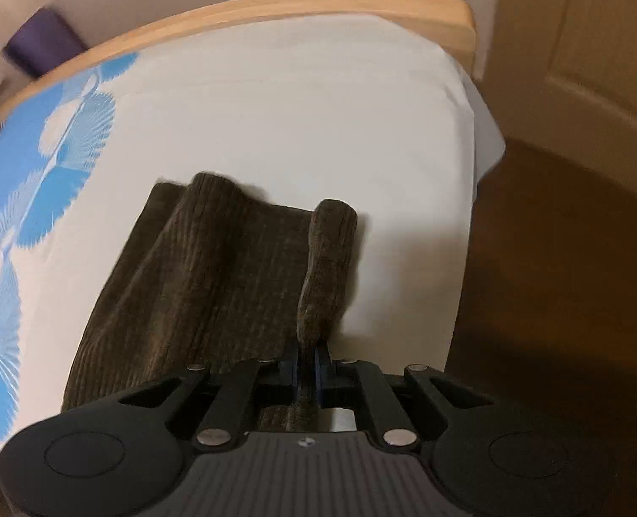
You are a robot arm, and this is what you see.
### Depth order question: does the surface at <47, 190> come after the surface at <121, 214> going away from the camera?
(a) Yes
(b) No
a

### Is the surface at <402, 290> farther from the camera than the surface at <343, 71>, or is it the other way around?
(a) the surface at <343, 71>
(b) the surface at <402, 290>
a

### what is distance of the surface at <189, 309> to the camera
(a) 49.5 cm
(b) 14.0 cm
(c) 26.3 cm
b

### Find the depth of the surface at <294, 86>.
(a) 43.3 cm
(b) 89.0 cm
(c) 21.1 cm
c

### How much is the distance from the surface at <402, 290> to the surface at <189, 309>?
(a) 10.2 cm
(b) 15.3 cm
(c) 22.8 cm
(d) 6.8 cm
a

